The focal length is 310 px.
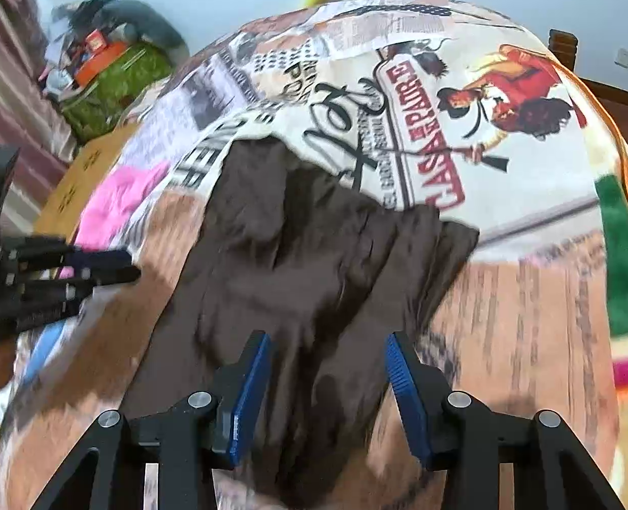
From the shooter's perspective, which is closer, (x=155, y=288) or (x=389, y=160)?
(x=155, y=288)

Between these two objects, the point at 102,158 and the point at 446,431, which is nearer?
the point at 446,431

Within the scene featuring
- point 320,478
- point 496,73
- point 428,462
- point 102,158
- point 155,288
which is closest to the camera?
point 428,462

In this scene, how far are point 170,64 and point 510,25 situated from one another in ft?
5.516

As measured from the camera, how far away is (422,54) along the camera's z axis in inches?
13.86

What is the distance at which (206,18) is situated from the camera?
114.0 cm

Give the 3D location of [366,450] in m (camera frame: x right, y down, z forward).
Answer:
(0.031, 0.121, 0.165)

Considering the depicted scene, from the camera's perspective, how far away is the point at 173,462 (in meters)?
0.052

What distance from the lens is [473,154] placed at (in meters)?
0.267

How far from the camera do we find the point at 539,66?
9.98 inches

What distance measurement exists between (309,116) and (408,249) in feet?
0.687

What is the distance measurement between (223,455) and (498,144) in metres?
0.320

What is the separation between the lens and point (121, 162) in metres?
0.529

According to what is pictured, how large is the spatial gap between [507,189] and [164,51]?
1.799 metres

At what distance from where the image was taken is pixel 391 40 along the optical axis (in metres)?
0.375

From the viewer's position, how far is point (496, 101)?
0.892 feet

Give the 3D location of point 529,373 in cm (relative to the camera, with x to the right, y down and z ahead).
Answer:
(13.0, 7.1, 14.7)

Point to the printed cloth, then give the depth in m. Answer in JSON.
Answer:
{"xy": [514, 324], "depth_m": 0.177}
